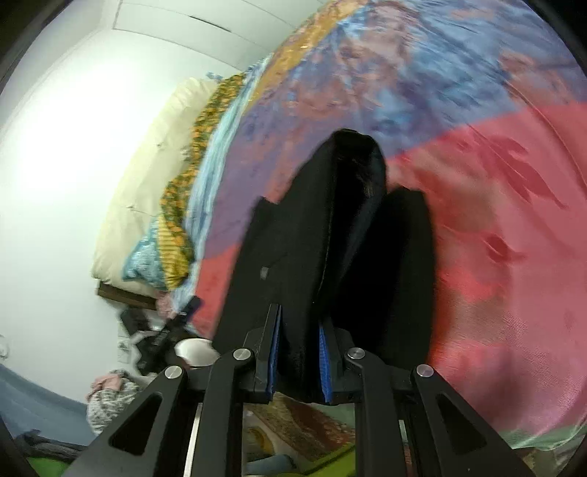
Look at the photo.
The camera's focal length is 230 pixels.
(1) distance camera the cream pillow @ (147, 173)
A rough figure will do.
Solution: Its depth is about 103 cm.
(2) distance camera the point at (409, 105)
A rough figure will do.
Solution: Its depth is about 21 cm.
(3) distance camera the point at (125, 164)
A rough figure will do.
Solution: Its depth is about 103 cm.
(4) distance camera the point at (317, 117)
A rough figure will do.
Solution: Its depth is about 37 cm.
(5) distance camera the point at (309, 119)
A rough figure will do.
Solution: Its depth is about 40 cm.
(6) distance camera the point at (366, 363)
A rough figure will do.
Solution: Its depth is about 7 cm.
